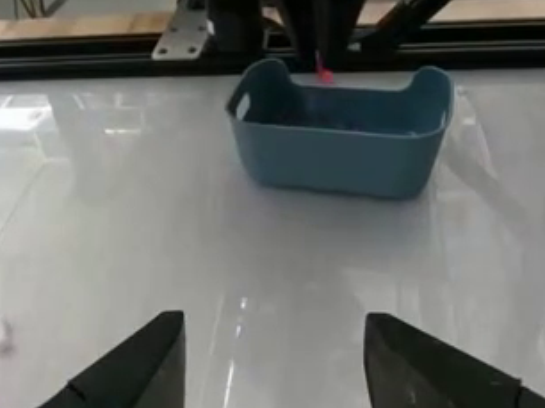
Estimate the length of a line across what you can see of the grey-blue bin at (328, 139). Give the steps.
True span ≈ 13.7 cm
Edge pixels: (233, 123), (443, 135)
Span in the image = √((443 − 233)² + (135 − 123)²) = 210 px
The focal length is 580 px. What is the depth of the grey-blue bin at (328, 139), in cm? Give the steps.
Depth = focal length × true span / span in the image = 580 × 13.7 / 210 = 37.8 cm
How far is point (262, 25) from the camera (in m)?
0.574
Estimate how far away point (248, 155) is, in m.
0.418
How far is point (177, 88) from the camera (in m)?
0.567
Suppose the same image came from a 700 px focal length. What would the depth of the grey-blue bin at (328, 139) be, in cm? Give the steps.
Depth = focal length × true span / span in the image = 700 × 13.7 / 210 = 45.7 cm
